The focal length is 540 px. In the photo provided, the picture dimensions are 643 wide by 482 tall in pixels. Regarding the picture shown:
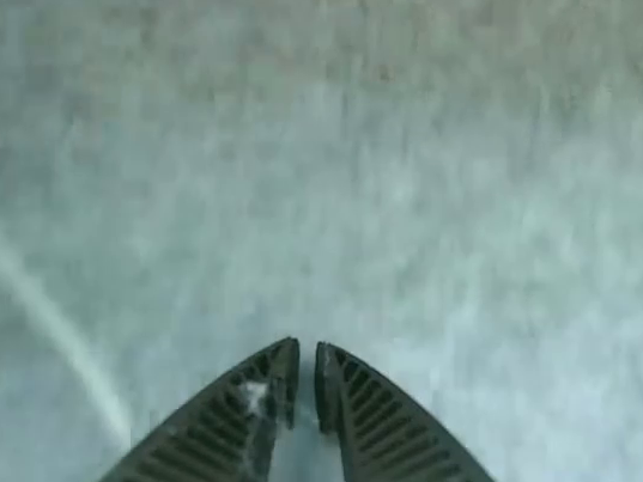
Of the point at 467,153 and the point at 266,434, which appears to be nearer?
the point at 266,434

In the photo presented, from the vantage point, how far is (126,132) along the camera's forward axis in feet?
0.467

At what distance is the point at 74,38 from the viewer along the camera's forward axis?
5.89 inches

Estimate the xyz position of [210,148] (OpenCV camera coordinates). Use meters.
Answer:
(-0.029, -0.024, 0.143)

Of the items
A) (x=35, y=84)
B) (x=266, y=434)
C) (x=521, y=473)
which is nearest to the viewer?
(x=266, y=434)

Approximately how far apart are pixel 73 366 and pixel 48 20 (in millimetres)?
93

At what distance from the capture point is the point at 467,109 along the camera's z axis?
152mm

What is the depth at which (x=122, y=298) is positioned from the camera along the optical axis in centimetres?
12.9

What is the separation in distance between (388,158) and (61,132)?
8.4cm

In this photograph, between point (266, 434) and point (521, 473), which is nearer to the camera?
point (266, 434)

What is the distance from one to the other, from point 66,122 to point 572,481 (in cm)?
15.2

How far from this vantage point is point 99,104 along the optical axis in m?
0.144

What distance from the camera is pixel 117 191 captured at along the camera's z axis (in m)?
0.137

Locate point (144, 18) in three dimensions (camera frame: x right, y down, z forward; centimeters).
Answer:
(-4.9, -6.1, 15.4)

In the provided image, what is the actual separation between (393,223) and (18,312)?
9.1cm

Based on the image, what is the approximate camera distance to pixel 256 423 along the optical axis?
97 millimetres

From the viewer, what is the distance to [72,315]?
12.7cm

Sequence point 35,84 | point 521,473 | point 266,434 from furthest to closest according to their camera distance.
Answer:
point 35,84, point 521,473, point 266,434

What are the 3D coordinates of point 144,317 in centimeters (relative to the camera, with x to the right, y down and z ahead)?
(-4.1, 1.8, 12.8)

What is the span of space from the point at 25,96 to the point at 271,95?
6.2cm

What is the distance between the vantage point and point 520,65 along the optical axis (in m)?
0.159

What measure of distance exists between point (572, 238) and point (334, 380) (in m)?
0.078
